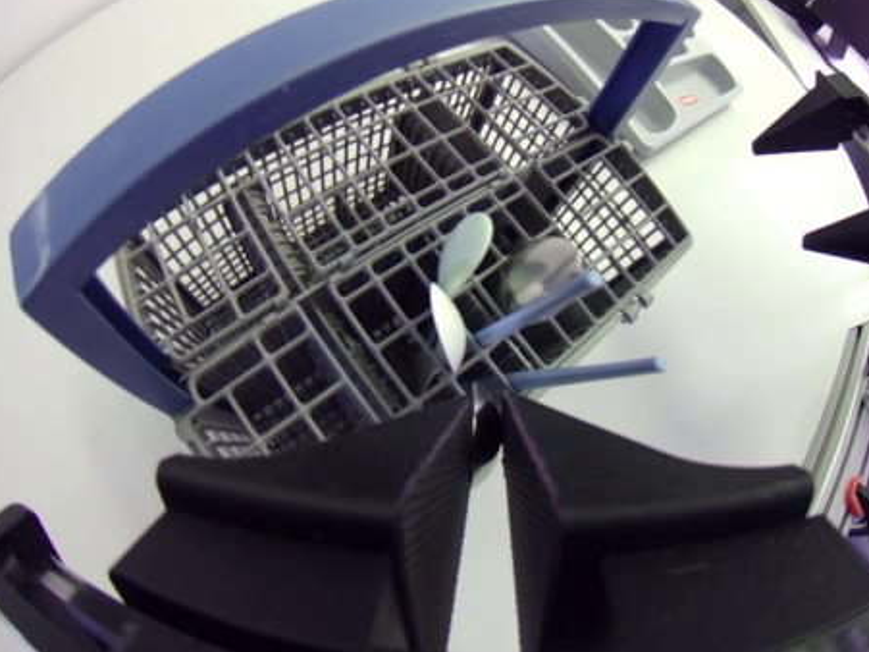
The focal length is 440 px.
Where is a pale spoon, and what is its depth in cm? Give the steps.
Pixel: (461, 263)
Opposite edges: (440, 286), (487, 215)
Span in pixels = √((487 - 440)² + (286 - 215)²) = 85 px
Real span ≈ 2.6 cm
Distance from the camera = focal length × real span / span in pixels = 440 × 2.6 / 85 = 13.5 cm
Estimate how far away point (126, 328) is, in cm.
7.7
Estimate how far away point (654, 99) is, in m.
0.392
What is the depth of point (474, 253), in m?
0.126
